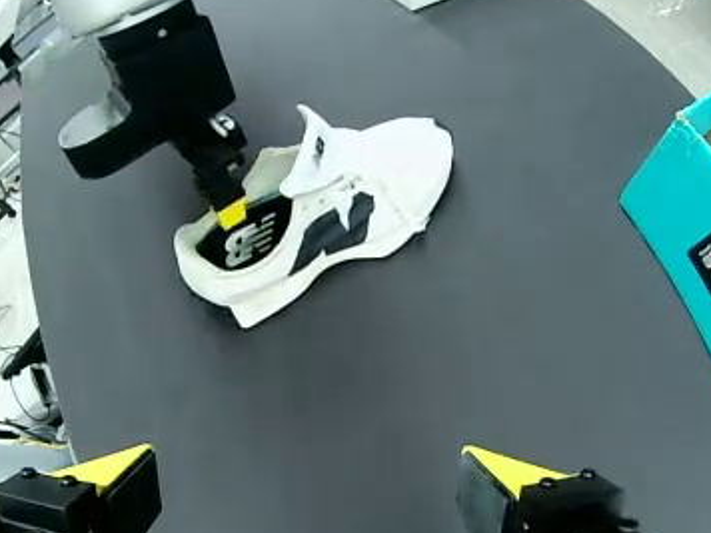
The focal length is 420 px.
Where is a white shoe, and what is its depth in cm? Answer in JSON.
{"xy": [342, 200], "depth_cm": 34.9}
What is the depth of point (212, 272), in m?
0.342
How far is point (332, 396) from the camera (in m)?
0.381
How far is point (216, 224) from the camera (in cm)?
37.0
